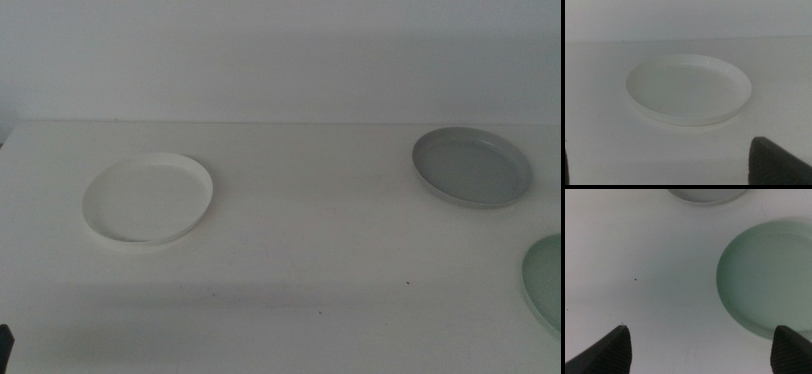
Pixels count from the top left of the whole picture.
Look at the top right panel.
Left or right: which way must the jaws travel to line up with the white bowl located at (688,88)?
From what I can see, right.
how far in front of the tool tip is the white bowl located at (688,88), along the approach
Something like 0.326 metres.
